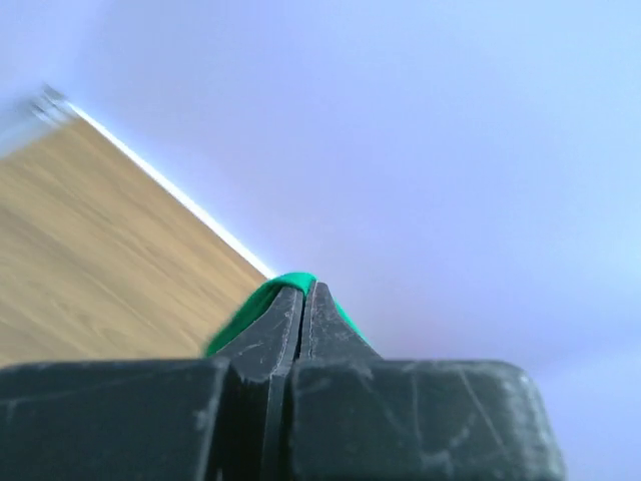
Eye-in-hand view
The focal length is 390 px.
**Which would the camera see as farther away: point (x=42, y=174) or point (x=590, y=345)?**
point (x=590, y=345)

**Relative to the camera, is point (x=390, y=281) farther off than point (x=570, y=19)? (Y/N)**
Y

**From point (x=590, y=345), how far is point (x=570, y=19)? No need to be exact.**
~69 centimetres

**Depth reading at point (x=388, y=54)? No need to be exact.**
~57 centimetres

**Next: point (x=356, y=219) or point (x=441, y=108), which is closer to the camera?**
point (x=441, y=108)

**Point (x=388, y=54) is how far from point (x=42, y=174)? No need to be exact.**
~54 centimetres

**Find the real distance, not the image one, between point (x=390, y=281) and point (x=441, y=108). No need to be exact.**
~38 centimetres

